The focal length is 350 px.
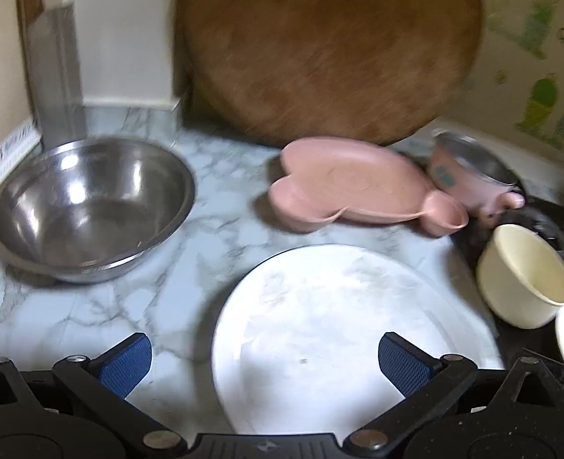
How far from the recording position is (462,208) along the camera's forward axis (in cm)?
41.7

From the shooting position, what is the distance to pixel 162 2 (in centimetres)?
32.7

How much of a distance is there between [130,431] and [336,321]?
0.748ft

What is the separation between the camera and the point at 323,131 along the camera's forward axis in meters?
0.461

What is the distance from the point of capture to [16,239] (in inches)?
9.27

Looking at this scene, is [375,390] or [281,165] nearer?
[375,390]

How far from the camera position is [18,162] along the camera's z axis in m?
0.278

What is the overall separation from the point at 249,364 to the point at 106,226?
0.195 meters

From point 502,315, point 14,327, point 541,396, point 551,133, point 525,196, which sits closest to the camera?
point 541,396

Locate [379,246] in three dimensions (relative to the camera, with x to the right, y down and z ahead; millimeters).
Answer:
(104, 17, 368)

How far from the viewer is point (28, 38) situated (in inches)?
9.63

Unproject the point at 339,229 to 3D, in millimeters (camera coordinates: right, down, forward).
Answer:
(61, 0, 375)

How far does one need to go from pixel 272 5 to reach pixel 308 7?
41mm

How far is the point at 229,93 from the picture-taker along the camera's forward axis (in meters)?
0.404

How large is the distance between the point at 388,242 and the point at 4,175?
0.403 m

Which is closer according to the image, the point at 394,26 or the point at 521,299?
the point at 521,299

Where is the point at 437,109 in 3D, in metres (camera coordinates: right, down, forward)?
(0.223, -0.174, 0.451)

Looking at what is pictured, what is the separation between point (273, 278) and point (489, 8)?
22.85 inches

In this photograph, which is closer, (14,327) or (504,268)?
(14,327)

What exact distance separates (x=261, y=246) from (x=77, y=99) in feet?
0.985

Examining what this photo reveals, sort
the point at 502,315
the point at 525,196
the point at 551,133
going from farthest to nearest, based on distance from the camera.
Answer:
the point at 551,133 > the point at 525,196 > the point at 502,315

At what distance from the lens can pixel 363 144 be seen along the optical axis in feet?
1.552

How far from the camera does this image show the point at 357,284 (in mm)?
295
